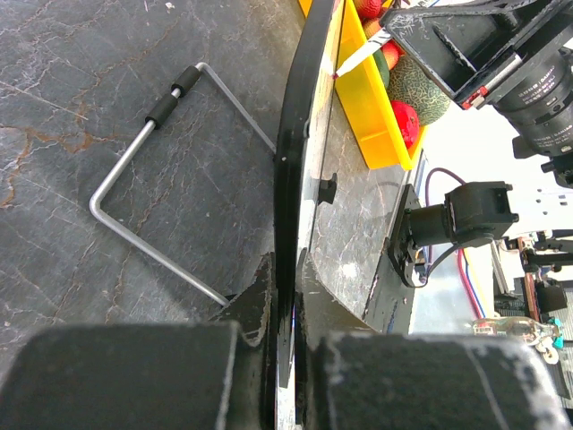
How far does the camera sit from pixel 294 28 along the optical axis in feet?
1.339

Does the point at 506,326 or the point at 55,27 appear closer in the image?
the point at 55,27

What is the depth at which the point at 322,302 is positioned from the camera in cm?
9.5

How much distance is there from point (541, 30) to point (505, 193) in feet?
0.912

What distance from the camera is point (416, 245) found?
0.563m

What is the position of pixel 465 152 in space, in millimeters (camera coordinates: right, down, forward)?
(397, -145, 801)

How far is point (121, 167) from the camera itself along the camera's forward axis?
0.198 meters

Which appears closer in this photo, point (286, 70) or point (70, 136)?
point (70, 136)

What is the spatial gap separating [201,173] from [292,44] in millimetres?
233

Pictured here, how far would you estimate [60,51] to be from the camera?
184 mm

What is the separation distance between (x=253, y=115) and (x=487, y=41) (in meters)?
0.194

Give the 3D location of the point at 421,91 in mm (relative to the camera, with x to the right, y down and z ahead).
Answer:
(191, -183, 516)

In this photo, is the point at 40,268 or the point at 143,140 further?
the point at 143,140

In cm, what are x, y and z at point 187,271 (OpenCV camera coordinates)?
(-6.6, 3.5, 22.1)

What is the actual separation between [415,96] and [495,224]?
0.706 feet

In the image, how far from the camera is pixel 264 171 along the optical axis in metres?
0.306

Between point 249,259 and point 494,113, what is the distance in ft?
2.197

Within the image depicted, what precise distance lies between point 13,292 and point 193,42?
0.685 feet

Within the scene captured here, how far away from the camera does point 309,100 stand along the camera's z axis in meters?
0.102

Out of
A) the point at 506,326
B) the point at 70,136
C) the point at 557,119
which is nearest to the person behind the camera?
the point at 70,136

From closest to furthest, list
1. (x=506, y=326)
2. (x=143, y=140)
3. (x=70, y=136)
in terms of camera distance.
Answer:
(x=70, y=136) → (x=143, y=140) → (x=506, y=326)

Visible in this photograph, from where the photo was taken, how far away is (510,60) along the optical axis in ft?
0.831

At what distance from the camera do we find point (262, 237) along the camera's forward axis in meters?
0.288
